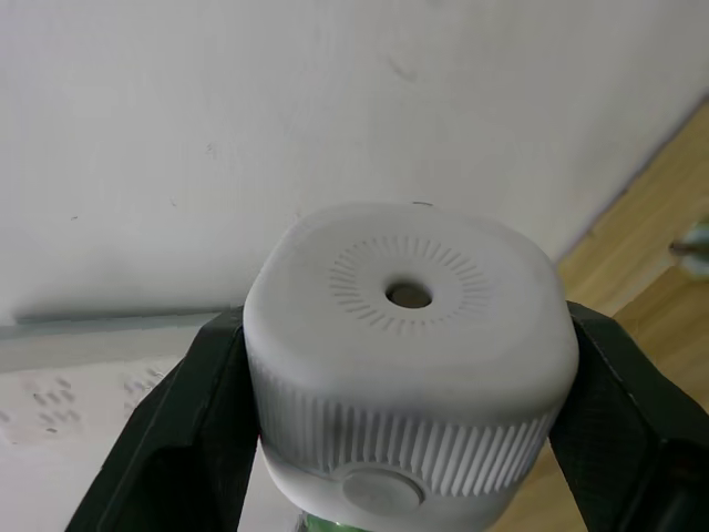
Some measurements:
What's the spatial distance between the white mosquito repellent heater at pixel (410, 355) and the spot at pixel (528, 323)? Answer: Roughly 2.1 cm.
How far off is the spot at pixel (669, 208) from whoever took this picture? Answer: Roughly 24.6 cm.
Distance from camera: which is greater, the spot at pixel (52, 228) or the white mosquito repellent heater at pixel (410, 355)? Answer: The spot at pixel (52, 228).
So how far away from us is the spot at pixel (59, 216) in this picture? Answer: Roughly 17.6 cm.
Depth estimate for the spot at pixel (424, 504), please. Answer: Roughly 7.4 cm.
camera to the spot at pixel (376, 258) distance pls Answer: Roughly 8.3 cm.
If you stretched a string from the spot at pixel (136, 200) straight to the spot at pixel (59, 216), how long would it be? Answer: Roughly 3.1 cm.
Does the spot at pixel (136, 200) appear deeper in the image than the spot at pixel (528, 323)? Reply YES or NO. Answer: YES.
